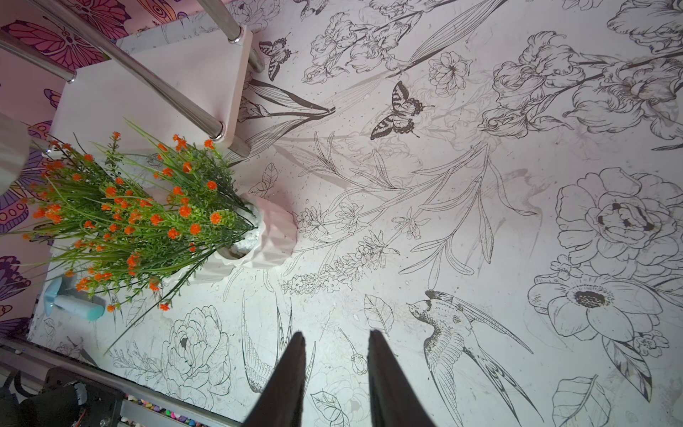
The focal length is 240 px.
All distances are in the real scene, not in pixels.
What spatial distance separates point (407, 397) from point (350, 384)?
27.1 centimetres

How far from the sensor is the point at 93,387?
1.337 ft

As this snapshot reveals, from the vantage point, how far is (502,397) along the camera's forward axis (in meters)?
0.242

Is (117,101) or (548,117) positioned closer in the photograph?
(548,117)

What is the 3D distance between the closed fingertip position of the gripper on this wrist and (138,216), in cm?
21.7

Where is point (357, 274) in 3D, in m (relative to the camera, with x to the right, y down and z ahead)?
(0.029, 0.080, 0.314)

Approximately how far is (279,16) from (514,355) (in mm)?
607

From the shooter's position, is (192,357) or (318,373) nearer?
(318,373)

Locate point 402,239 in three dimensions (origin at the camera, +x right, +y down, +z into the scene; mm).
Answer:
(85, 35, 305)

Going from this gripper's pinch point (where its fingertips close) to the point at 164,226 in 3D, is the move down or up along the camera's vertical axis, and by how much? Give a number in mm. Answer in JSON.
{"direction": "up", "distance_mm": 36}

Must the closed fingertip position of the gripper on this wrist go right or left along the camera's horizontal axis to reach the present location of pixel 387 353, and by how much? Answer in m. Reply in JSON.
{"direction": "right", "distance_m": 0.017}

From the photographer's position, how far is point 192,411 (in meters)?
0.350

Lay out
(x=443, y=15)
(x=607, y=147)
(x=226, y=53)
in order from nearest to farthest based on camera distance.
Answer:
(x=607, y=147) → (x=443, y=15) → (x=226, y=53)

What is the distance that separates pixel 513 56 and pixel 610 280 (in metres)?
0.262

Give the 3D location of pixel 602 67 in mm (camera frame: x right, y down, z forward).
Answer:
(305, -150, 273)

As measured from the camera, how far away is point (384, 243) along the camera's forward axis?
31.1 cm

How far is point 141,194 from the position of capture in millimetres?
279

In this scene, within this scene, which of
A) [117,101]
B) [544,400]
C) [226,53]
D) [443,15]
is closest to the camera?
[544,400]

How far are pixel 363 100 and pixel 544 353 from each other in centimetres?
35.6

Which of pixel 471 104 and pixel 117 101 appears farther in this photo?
pixel 117 101

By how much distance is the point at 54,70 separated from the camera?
0.516 meters

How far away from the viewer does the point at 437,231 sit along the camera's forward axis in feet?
0.964

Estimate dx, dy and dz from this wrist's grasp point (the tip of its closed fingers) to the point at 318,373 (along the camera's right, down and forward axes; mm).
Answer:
(-21, 143, 209)

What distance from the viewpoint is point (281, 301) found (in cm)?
34.1

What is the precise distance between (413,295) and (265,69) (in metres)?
0.437

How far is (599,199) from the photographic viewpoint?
0.820 ft

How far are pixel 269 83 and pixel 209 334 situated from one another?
1.331ft
